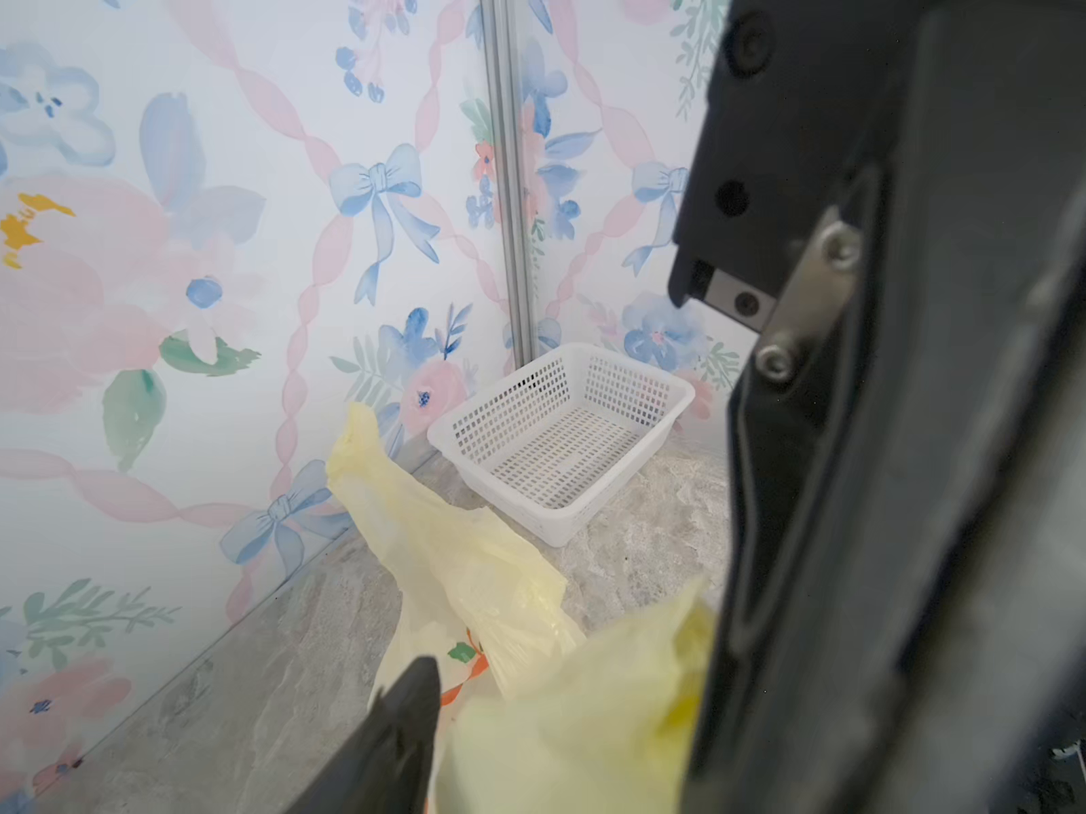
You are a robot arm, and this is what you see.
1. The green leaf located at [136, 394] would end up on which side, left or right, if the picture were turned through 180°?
right
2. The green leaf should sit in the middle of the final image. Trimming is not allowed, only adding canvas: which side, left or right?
left
